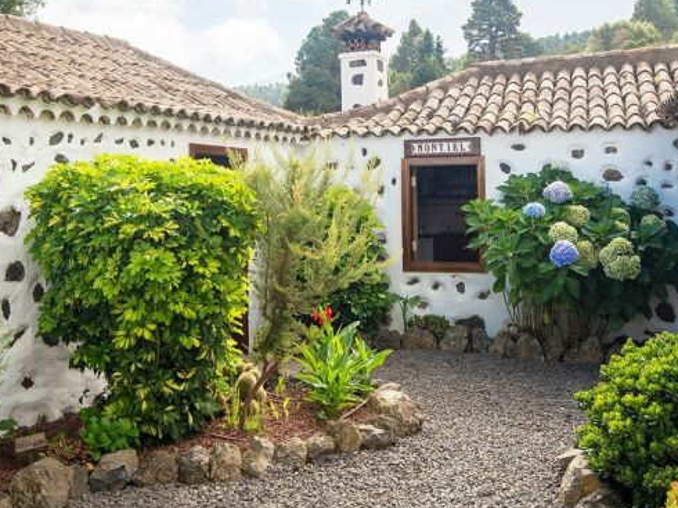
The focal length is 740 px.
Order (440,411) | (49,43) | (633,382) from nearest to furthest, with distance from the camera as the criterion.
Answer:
(633,382)
(440,411)
(49,43)

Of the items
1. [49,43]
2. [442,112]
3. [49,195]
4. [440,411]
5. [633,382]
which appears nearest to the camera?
[633,382]

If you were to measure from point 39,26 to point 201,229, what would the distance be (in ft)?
15.3

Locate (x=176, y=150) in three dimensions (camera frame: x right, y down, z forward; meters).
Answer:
(-1.67, -1.10, 7.51)

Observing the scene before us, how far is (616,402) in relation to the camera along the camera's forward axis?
13.8 ft

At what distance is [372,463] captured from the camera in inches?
215

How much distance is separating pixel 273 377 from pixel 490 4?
123ft

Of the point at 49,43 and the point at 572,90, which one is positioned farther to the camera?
the point at 572,90

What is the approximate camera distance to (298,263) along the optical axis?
5953 mm

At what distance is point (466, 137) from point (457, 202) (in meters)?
6.24

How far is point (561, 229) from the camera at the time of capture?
7.65 m

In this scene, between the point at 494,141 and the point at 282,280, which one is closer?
the point at 282,280

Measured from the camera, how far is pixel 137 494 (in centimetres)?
490

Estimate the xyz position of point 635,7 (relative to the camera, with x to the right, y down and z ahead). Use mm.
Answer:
(14651, -12243, 35118)

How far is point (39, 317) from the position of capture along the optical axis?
5.80 meters

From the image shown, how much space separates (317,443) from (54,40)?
556 cm

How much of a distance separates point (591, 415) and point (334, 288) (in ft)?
7.51

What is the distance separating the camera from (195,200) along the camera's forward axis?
536 cm

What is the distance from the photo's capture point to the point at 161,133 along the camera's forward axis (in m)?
7.28

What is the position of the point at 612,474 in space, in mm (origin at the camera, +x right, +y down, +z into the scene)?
(1516, 1183, 4320)

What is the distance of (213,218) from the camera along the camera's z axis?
5.40m

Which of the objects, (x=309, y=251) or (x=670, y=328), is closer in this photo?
(x=309, y=251)

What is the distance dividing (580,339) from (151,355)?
16.8 feet
